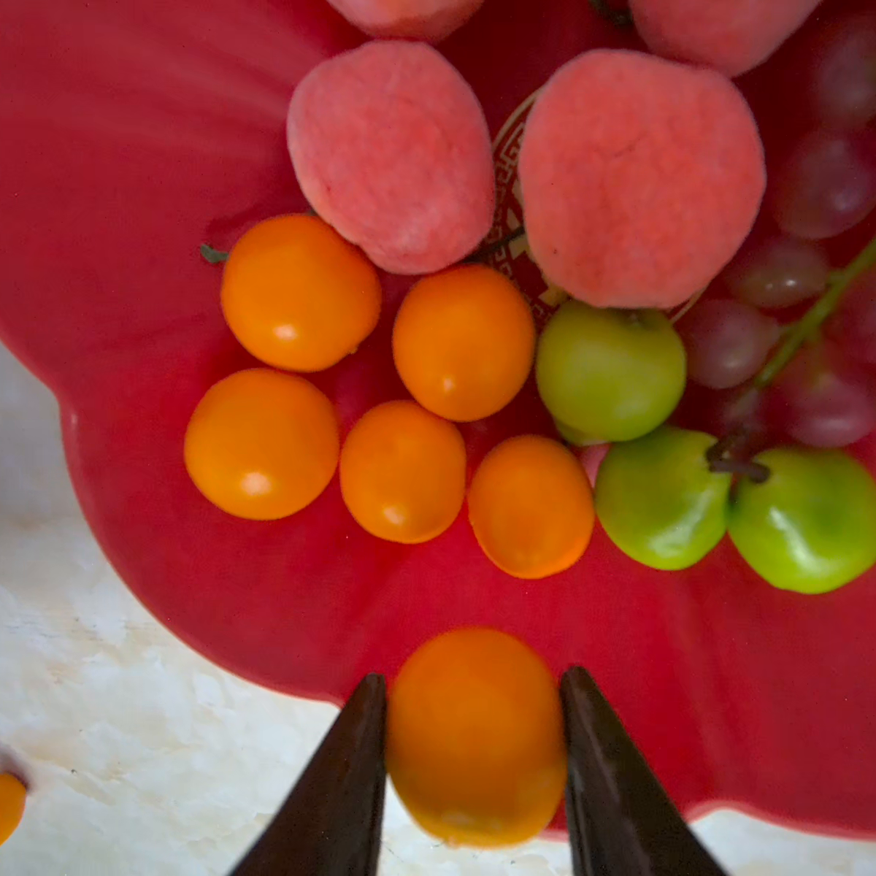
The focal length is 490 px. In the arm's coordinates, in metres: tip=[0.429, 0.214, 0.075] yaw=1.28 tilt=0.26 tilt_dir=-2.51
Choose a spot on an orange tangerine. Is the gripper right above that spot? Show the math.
Orange tangerine: pixel (476, 743)
Going straight down, the gripper lands at: (469, 699)
Error right in the image ≈ 0.005 m
Error up in the image ≈ 0.009 m, ignoring height (the point only appears below the landing spot because of the viewpoint)
Image right, in the arm's axes = (cos(yaw), sin(yaw)) = (cos(1.28), sin(1.28)) = (0.287, 0.958)
Image up, in the arm's axes = (-sin(yaw), cos(yaw)) = (-0.958, 0.287)
Move = error right · image right + error up · image up = 0.005 · (0.287, 0.958) + 0.009 · (-0.958, 0.287) = (-0.007, 0.007) m
Goal = tip + move = (0.429, 0.214) + (-0.007, 0.007) = (0.422, 0.221) m
Distance to move = √((-0.007)² + 0.007²) = 0.010 m
Lined up (within 0.02 m)? 0.010 < 0.02, so yes
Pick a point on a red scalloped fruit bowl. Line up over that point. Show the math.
Red scalloped fruit bowl: pixel (56, 190)
Going straight down, the gripper lands at: (469, 699)
Error right in the image ≈ -0.089 m
Error up in the image ≈ 0.087 m
Image right, in the arm's axes = (cos(yaw), sin(yaw)) = (cos(1.28), sin(1.28)) = (0.287, 0.958)
Image up, in the arm's axes = (-sin(yaw), cos(yaw)) = (-0.958, 0.287)
Move = error right · image right + error up · image up = -0.089 · (0.287, 0.958) + 0.087 · (-0.958, 0.287) = (-0.109, -0.060) m
Goal = tip + move = (0.429, 0.214) + (-0.109, -0.060) = (0.320, 0.154) m
Distance to move = √((-0.109)² + (-0.060)²) = 0.124 m
Lined up already (within 0.02 m)? 0.124 ≥ 0.02, so no
